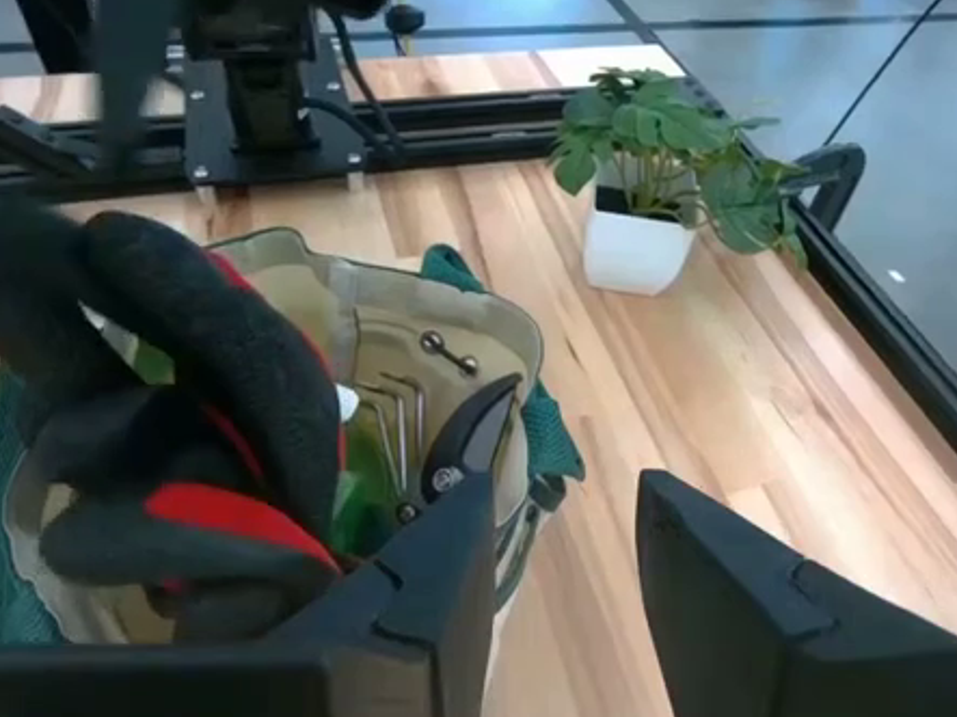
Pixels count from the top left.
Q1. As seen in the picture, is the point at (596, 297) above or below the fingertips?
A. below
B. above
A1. B

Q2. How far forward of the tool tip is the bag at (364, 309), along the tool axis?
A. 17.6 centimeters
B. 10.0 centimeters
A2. A

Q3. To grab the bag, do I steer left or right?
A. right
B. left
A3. B

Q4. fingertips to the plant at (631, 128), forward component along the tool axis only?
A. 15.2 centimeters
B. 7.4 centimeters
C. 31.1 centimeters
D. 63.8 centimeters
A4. C

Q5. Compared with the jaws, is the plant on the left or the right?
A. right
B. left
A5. A

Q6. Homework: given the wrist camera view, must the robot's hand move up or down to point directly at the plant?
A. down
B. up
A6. B

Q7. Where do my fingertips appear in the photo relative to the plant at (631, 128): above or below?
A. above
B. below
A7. B

